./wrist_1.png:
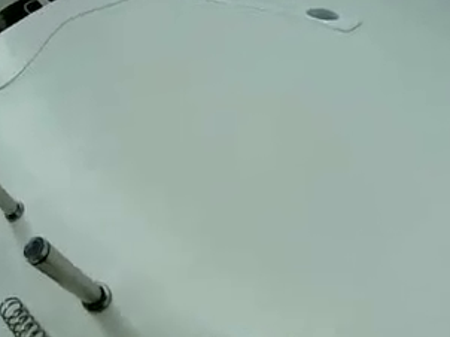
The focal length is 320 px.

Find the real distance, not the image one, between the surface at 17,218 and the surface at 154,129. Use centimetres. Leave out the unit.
12.0
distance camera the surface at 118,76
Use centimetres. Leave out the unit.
29.0
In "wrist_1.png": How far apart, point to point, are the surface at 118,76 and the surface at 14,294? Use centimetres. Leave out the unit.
22.1
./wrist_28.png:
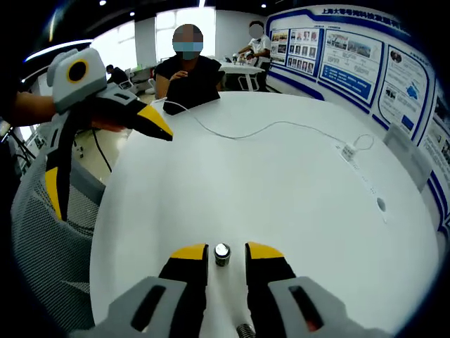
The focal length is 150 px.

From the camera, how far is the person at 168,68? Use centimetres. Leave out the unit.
58.4
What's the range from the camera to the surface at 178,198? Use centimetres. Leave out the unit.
22.1
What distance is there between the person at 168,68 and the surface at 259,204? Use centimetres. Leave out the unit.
78.2
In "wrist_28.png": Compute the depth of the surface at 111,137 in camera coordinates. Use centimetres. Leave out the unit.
182.7
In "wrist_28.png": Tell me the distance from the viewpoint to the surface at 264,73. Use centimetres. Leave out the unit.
196.1
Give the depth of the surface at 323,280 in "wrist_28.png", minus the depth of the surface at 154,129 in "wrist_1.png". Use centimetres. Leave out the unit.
-9.8
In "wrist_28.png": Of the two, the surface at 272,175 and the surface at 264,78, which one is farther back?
surface at 264,78
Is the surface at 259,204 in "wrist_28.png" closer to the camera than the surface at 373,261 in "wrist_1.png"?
Nope
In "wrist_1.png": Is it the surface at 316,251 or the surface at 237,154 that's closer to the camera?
surface at 316,251
